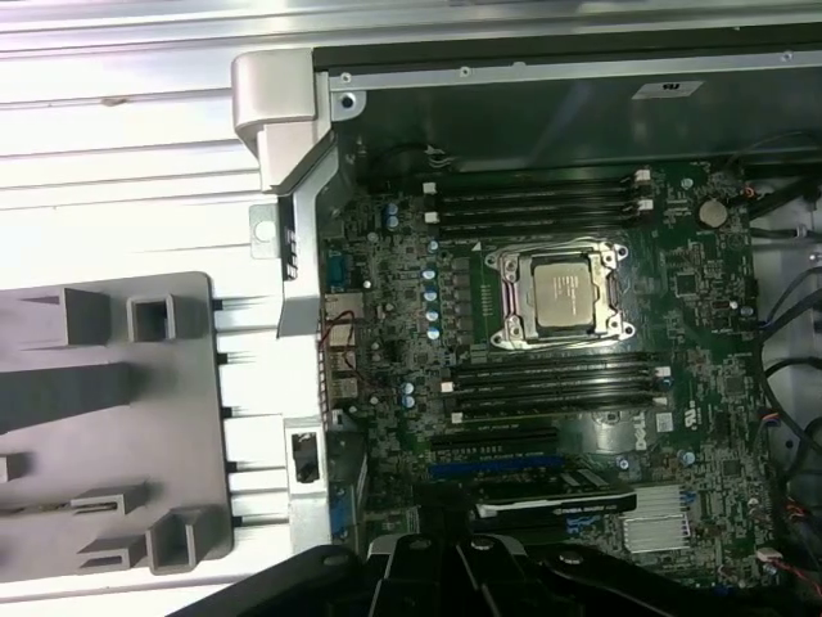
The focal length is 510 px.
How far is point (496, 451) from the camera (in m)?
0.355
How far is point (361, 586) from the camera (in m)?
0.108
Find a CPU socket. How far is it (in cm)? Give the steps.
Location: (560, 289)
Edges: (503, 299), (618, 290)
Apparent size = √((618 - 503)² + (299 - 290)²) = 115 px
Actual size ≈ 8.2 cm
Distance from the camera = focal length × actual size / apparent size = 510 × 8.2 / 115 = 36.4 cm
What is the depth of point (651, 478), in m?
0.357
